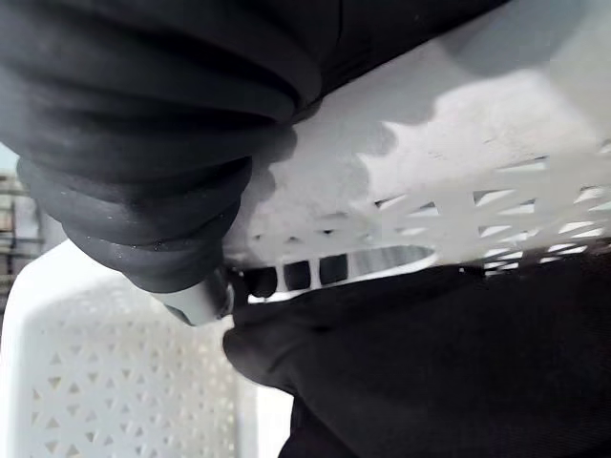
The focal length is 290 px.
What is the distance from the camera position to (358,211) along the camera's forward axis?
0.081 metres

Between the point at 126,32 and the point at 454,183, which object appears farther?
the point at 454,183

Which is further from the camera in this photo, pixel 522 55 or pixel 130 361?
pixel 130 361

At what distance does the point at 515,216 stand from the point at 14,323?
0.692ft

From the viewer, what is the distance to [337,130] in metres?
0.063

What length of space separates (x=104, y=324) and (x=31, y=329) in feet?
0.107

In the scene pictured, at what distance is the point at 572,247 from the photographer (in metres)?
0.118

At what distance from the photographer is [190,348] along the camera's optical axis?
21.8 cm

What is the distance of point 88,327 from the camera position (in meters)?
0.153

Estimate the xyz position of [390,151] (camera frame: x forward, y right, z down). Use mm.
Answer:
(66, 22, -21)

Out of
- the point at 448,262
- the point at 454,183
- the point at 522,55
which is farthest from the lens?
the point at 448,262

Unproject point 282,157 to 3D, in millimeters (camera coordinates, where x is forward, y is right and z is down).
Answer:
(68, -4, -20)

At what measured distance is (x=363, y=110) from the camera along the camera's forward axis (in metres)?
0.061

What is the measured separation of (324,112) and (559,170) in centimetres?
6.4

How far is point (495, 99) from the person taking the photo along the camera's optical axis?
0.189 ft

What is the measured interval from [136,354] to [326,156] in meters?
0.179

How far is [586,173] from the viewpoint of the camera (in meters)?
0.074

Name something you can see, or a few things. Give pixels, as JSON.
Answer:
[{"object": "black garment", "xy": [450, 363]}]
